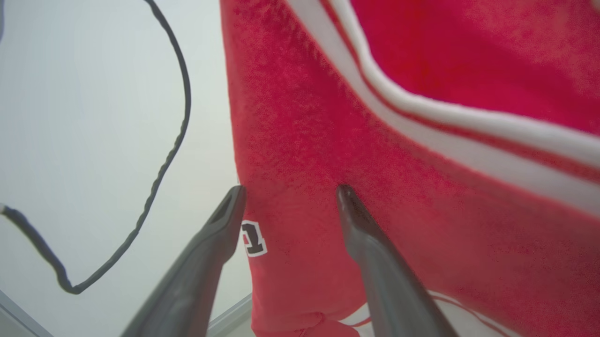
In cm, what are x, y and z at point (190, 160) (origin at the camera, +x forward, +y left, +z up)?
(49.7, 24.4, 5.8)

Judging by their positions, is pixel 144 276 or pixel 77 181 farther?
pixel 144 276

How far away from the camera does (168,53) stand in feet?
1.408

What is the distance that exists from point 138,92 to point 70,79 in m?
0.095

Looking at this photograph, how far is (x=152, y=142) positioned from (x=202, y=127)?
0.386 feet

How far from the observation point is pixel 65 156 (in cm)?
34.0

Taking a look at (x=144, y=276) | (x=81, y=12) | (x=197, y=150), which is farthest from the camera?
(x=197, y=150)

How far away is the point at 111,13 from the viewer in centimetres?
37.8

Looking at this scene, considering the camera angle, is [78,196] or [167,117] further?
[167,117]

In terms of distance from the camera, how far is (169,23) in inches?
16.05

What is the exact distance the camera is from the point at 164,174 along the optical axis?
0.455 m

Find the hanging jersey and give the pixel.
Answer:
(304,141)

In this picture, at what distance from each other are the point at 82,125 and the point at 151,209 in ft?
0.586

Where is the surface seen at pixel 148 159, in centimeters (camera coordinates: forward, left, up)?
(42.6, 28.9, 5.2)

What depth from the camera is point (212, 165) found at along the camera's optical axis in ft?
1.765

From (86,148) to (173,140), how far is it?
143 mm

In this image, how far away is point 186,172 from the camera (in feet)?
1.611

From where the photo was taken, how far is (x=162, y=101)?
43.6 centimetres

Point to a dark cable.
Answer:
(187, 95)
